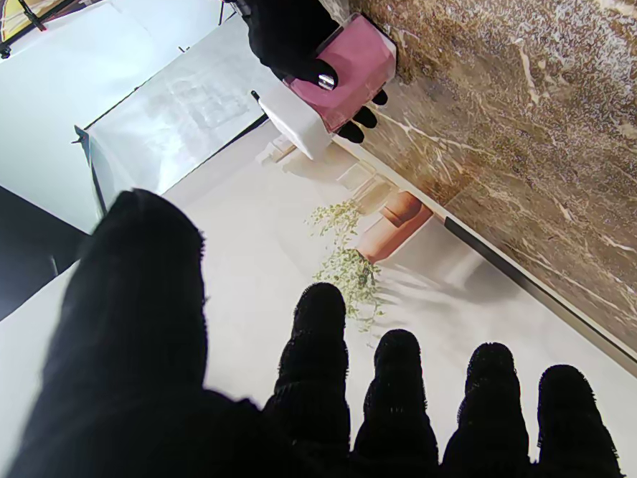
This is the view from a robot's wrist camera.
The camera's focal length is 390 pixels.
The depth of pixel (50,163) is 339.3 centimeters.
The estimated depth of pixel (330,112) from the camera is 38.3 centimeters.
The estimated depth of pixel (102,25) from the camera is 278.2 centimeters.
